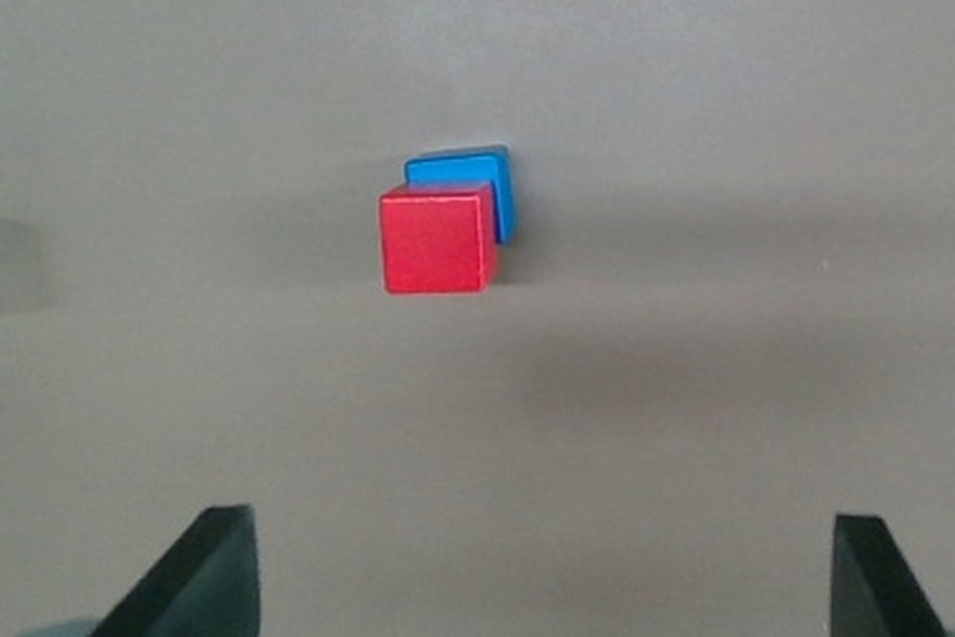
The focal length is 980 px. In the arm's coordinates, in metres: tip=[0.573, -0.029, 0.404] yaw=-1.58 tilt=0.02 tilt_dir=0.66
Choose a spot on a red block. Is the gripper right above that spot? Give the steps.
Red block: at (440, 248)
Spot straight below the gripper: (602, 212)
Gap right in the picture ≈ -0.076 m
Gap up in the picture ≈ -0.004 m
Picture right, in the arm's axes = (cos(yaw), sin(yaw)) = (cos(-1.58), sin(-1.58)) = (-0.009, -1.000)
Picture up, in the arm's axes = (-sin(yaw), cos(yaw)) = (1.000, -0.009)
Move = gap right × picture right + gap up × picture up = -0.076 × (-0.009, -1.000) + (-0.004) × (1.000, -0.009) = (-0.003, 0.076) m
Goal = tip + move = (0.573, -0.029) + (-0.003, 0.076) = (0.570, 0.047) m
Length of the move = √((-0.003)² + 0.076²) = 0.076 m
Lined up (within 0.02 m)? 0.076 ≥ 0.02, so no
